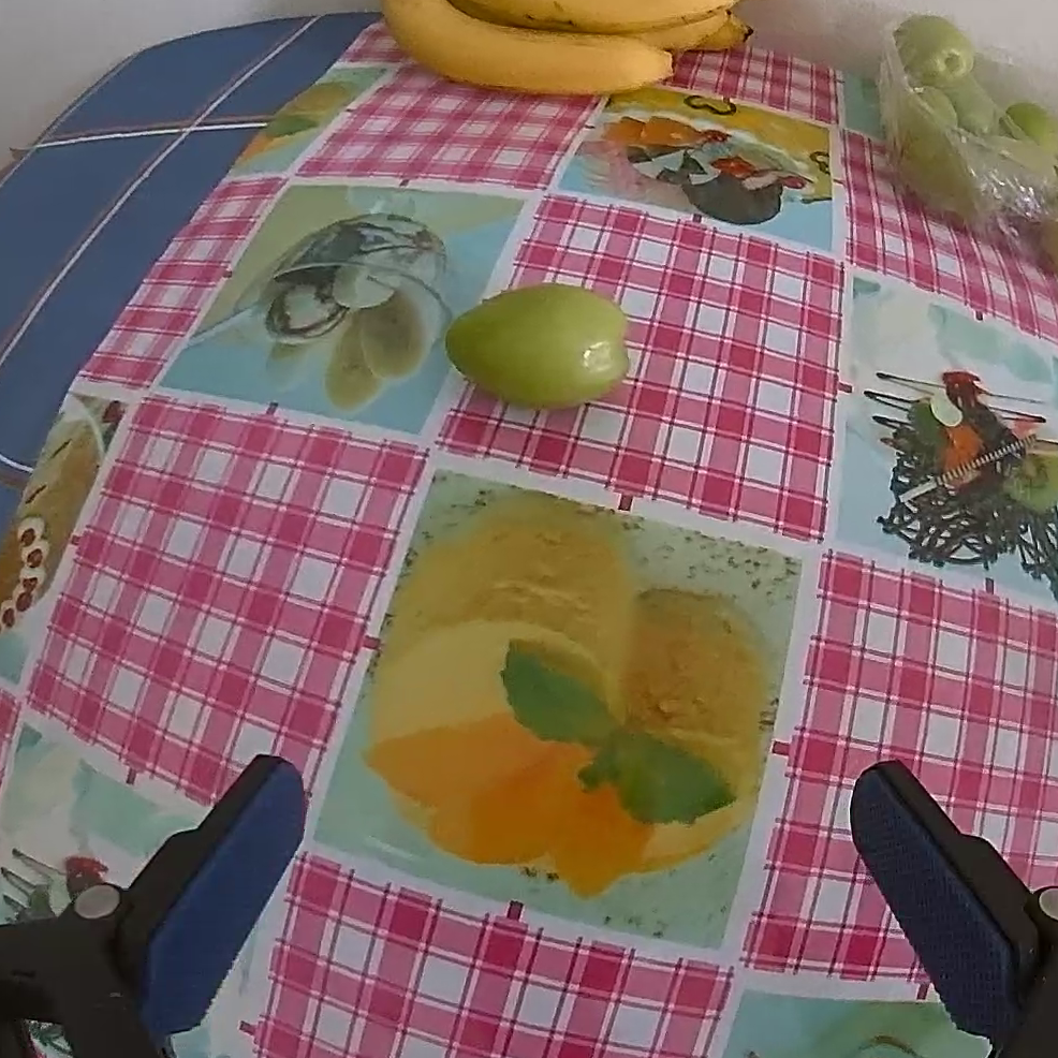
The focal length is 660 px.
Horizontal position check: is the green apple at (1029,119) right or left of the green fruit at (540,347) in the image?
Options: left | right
right
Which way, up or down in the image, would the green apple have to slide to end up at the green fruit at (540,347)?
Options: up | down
down
